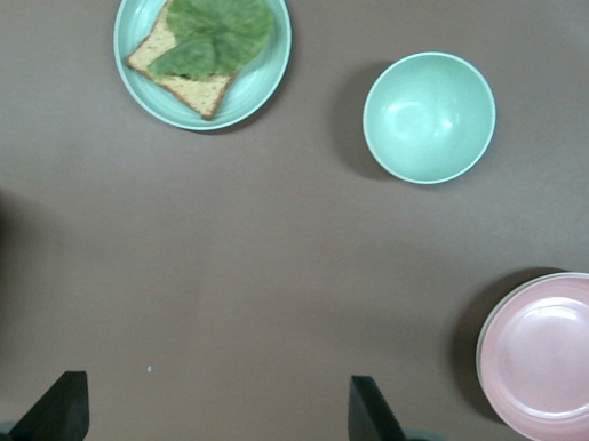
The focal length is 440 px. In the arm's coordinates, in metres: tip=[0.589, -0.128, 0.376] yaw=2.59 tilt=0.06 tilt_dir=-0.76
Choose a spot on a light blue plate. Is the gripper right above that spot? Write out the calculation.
Light blue plate: at (255, 85)
Spot straight below the gripper: (258, 260)
Error right in the image ≈ 0.001 m
Error up in the image ≈ 0.205 m
Image right, in the arm's axes = (cos(yaw), sin(yaw)) = (cos(2.59), sin(2.59)) = (-0.852, 0.524)
Image up, in the arm's axes = (-sin(yaw), cos(yaw)) = (-0.524, -0.852)
Move = error right × image right + error up × image up = 0.001 × (-0.852, 0.524) + 0.205 × (-0.524, -0.852) = (-0.108, -0.174) m
Goal = tip + move = (0.589, -0.128) + (-0.108, -0.174) = (0.481, -0.302) m
Distance to move = √((-0.108)² + (-0.174)²) = 0.205 m
Lined up (within 0.02 m)? 0.205 ≥ 0.02, so no
